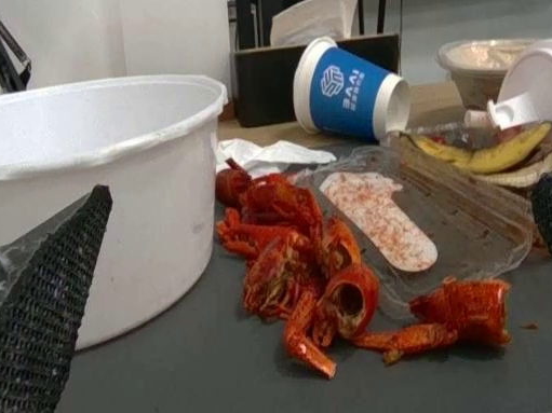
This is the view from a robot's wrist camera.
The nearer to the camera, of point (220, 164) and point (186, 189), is point (186, 189).
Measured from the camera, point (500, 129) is 17 inches away.
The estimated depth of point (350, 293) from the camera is 11 inches.
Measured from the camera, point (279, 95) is 28 inches away.
